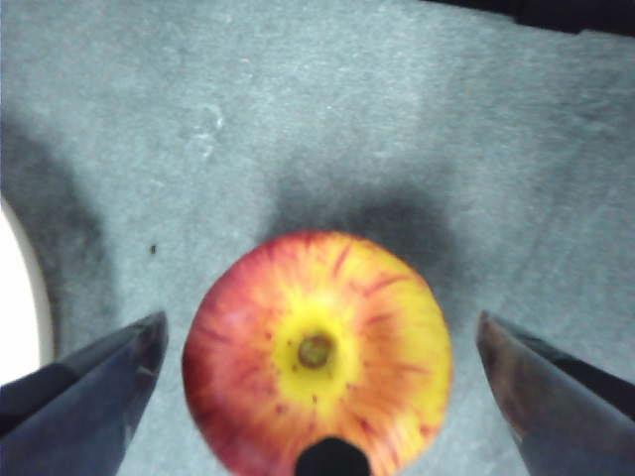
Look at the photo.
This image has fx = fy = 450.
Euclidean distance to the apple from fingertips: 1.1 inches.
